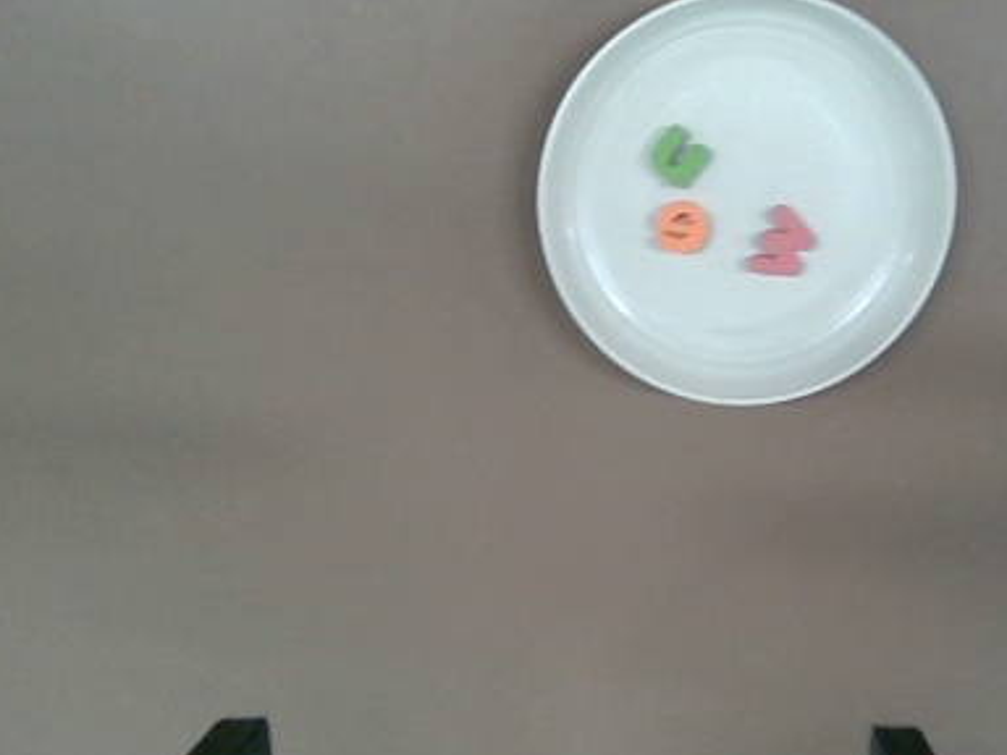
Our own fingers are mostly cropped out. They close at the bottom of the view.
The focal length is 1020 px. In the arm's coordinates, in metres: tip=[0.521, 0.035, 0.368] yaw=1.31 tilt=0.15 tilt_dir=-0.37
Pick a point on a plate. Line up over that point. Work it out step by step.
Plate: pixel (824, 190)
Where the gripper would land: (628, 311)
Error right in the image ≈ 0.098 m
Error up in the image ≈ 0.060 m
Image right, in the arm's axes = (cos(yaw), sin(yaw)) = (cos(1.31), sin(1.31)) = (0.258, 0.966)
Image up, in the arm's axes = (-sin(yaw), cos(yaw)) = (-0.966, 0.258)
Move = error right × image right + error up × image up = 0.098 × (0.258, 0.966) + 0.060 × (-0.966, 0.258) = (-0.033, 0.110) m
Target = tip + move = (0.521, 0.035) + (-0.033, 0.110) = (0.488, 0.145) m
Length of the move = √((-0.033)² + 0.110²) = 0.115 m
Lined up before moving (within 0.02 m)? 0.115 ≥ 0.02, so no
